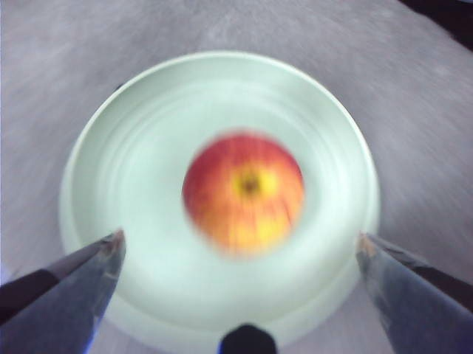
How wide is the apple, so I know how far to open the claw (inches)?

2.5

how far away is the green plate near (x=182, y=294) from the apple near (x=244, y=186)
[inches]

3.7

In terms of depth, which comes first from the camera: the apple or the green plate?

apple

